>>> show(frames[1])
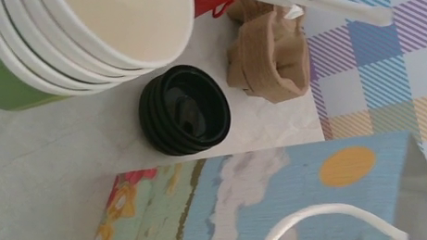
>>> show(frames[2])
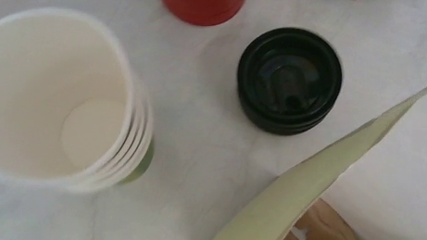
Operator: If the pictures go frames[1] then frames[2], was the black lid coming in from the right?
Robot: No
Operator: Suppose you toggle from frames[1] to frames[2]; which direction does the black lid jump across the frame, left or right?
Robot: Right
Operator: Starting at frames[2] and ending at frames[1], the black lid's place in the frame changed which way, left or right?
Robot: Left
